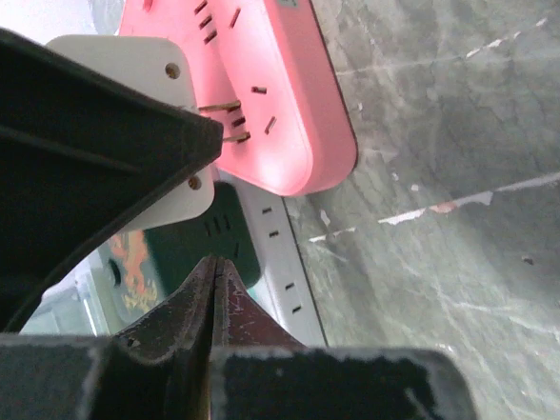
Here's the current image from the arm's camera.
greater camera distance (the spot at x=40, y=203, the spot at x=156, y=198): spot at x=156, y=198
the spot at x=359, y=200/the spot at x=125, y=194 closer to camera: spot at x=125, y=194
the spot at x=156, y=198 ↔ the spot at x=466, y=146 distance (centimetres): 9.3
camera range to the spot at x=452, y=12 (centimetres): 11.5
